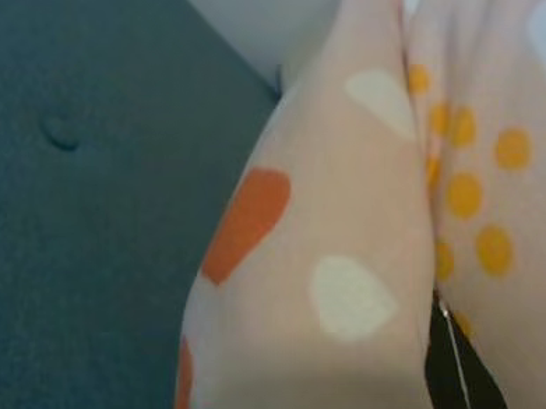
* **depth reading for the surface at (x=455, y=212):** 94 millimeters
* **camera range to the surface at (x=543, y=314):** 81 millimeters
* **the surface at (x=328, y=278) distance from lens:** 72 millimeters
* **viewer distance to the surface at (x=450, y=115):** 98 millimeters
